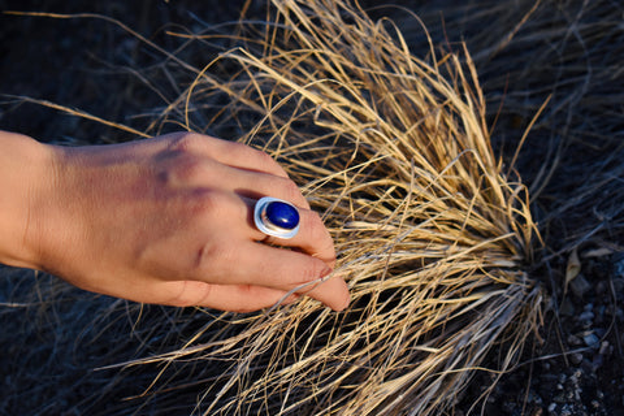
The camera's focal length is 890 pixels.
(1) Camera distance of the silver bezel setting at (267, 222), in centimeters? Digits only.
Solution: 38.1
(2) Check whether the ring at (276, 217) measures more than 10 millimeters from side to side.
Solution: Yes
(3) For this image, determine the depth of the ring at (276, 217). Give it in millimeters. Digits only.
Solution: 379
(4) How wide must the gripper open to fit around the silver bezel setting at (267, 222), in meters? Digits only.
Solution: 0.017
